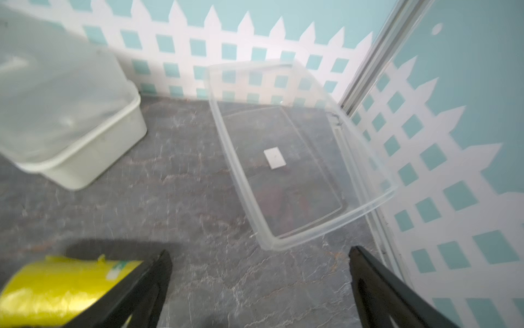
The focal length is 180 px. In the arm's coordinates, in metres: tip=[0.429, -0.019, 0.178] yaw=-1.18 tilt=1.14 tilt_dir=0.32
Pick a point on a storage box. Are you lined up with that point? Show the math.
Storage box: at (310, 175)
Going straight down, the gripper lands at: (238, 294)
Offset right in the image: about 0.122 m
Offset up in the image: about 0.175 m
Image right, in the arm's axes = (cos(yaw), sin(yaw)) = (cos(-1.18), sin(-1.18)) = (0.381, -0.925)
Image up, in the arm's axes = (-sin(yaw), cos(yaw)) = (0.925, 0.381)
Move = offset right * image right + offset up * image up = 0.122 * (0.381, -0.925) + 0.175 * (0.925, 0.381) = (0.208, -0.046) m
New position = tip + move = (0.429, -0.019) + (0.208, -0.046) = (0.637, -0.065) m
Distance to move = sqrt(0.208^2 + (-0.046)^2) = 0.213 m
Lined up (within 0.02 m)? 0.213 >= 0.02, so no
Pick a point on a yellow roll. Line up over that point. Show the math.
Yellow roll: at (57, 286)
Going straight down, the gripper lands at: (238, 294)
Offset right in the image: about -0.174 m
Offset up in the image: about -0.002 m
Image right, in the arm's axes = (cos(yaw), sin(yaw)) = (cos(-1.18), sin(-1.18)) = (0.381, -0.925)
Image up, in the arm's axes = (-sin(yaw), cos(yaw)) = (0.925, 0.381)
Move = offset right * image right + offset up * image up = -0.174 * (0.381, -0.925) + (-0.002) * (0.925, 0.381) = (-0.068, 0.160) m
New position = tip + move = (0.429, -0.019) + (-0.068, 0.160) = (0.361, 0.141) m
Distance to move = sqrt((-0.068)^2 + 0.160^2) = 0.174 m
Lined up before moving (within 0.02 m)? 0.174 >= 0.02, so no
